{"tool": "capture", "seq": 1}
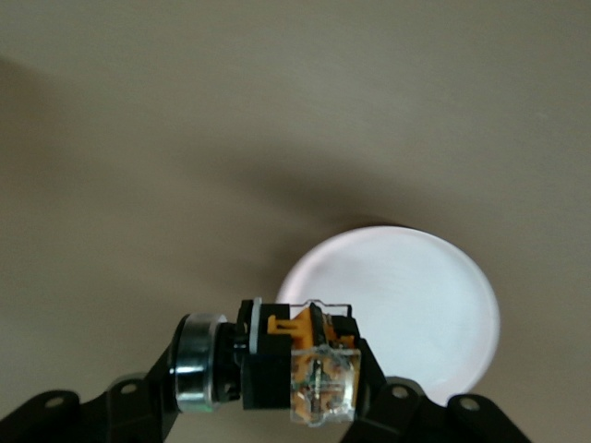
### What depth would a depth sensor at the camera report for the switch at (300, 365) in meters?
It's roughly 0.118 meters from the lens.

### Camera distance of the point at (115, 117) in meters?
Looks like 0.310 meters.

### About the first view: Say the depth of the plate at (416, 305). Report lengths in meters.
Close to 0.315 meters.

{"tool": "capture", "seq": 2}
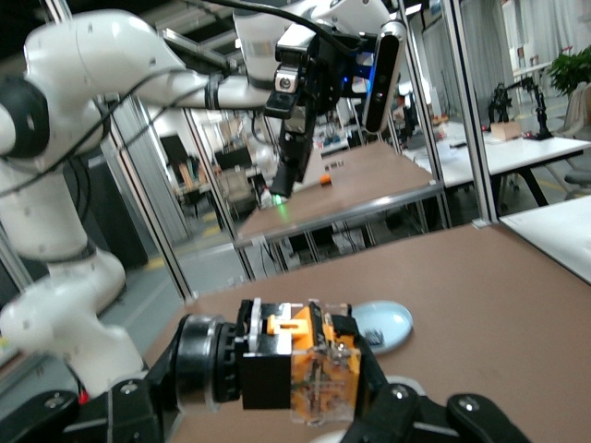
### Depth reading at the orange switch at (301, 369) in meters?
It's roughly 0.119 meters from the lens.

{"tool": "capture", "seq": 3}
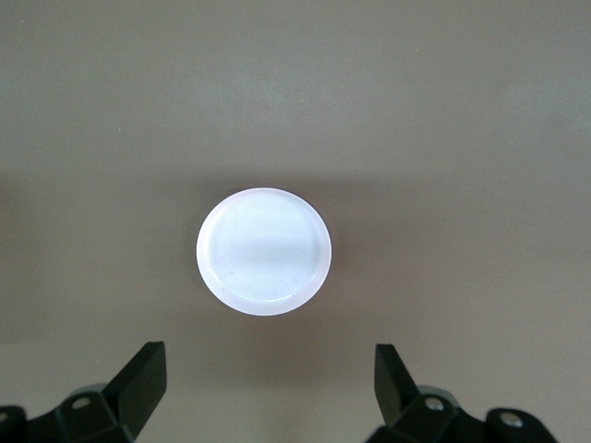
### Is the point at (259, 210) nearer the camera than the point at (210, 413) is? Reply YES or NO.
YES.

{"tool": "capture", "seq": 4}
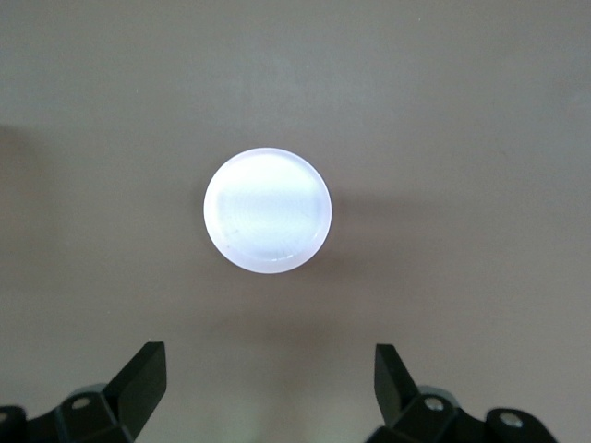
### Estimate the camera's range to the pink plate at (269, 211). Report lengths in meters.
Roughly 0.533 meters.

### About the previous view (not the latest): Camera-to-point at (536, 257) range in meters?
0.526 meters or so.

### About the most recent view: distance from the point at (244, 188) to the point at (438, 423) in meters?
Around 0.457 meters.

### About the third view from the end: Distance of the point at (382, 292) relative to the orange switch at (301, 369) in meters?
That's roughly 0.942 meters.

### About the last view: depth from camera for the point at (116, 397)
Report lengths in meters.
Looks like 0.112 meters.

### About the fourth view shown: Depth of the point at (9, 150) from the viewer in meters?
0.520 meters or so.

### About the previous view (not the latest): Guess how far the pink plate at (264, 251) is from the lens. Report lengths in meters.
That's 0.506 meters.

